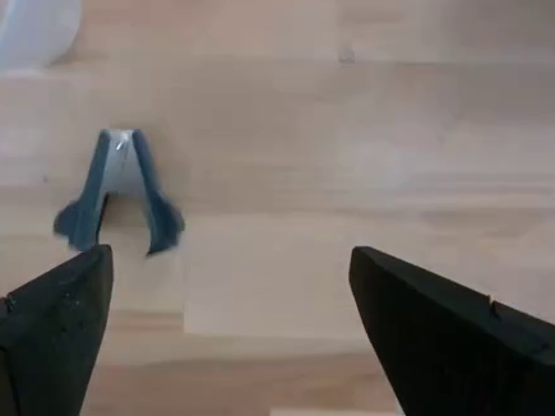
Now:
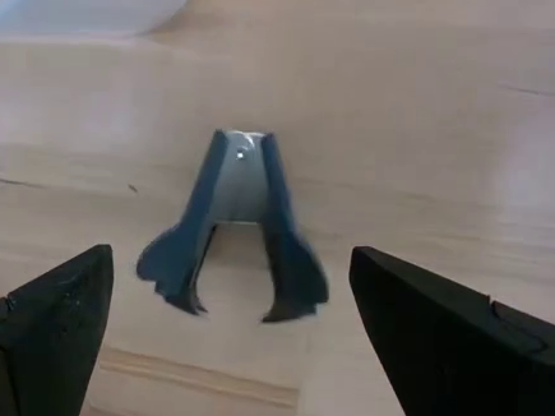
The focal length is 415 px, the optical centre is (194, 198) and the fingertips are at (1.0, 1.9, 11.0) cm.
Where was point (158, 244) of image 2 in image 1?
[68, 211]
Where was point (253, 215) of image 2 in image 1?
[131, 185]
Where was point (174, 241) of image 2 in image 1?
[79, 208]
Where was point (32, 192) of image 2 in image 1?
out of view
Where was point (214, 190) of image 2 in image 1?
[104, 172]
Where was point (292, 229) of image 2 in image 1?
[159, 191]
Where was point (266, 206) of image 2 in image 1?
[139, 178]
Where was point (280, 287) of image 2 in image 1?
[154, 231]
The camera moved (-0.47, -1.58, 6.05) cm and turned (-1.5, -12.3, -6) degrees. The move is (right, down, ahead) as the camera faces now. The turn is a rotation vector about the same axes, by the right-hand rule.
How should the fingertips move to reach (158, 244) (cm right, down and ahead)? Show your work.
Same point in image 1: (68, 211)
Lens distortion: small
Corrected for the turn = (68, 211) rotated by (1.5, 12.3, 6) degrees = (160, 192)
Disparity in y = 192 - 244 = -52 px
Pixels from centre = 192 - 198 = -6 px
Depth = (focal length * move down - pixels from centre * move ahead) / disparity = (415 * (-1.58) - (-6) * 6.05) / (-52) = (-655.7 - (-36.3)) / (-52) = -619.4 / (-52) = 11.9 cm
Right of the camera = (x - centre x) * depth / focal length = (158 - 194) * 11.9 / 415 = -1.0 cm
Down from the camera = (y - centre y) * depth / focal length = (244 - 198) * 11.9 / 415 = 1.3 cm
Offset = (right, down, depth) - fingertips = (-1.0, 1.3, 11.9) - (1.0, 1.9, 11.0) = (-2.0, -0.6, 0.9) cm
Is that point where the fingertips would close? maybe
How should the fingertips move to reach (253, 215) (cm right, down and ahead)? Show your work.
Same point in image 1: (131, 185)
Lens distortion: small
Corrected for the turn = (131, 185) rotated by (1.5, 12.3, 6) degrees = (223, 172)
Disparity in y = 172 - 215 = -43 px
Pixels from centre = 172 - 198 = -26 px
Depth = (focal length * move down - pixels from centre * move ahead) / disparity = (415 * (-1.58) - (-26) * 6.05) / (-43) = (-655.7 - (-157.3)) / (-43) = -498.4 / (-43) = 11.6 cm
Right of the camera = (x - centre x) * depth / focal length = (253 - 194) * 11.6 / 415 = 1.6 cm
Down from the camera = (y - centre y) * depth / focal length = (215 - 198) * 11.6 / 415 = 0.5 cm
Offset = (right, down, depth) - fingertips = (1.6, 0.5, 11.6) - (1.0, 1.9, 11.0) = (0.6, -1.4, 0.6) cm
Is that point where the fingertips would close? maybe
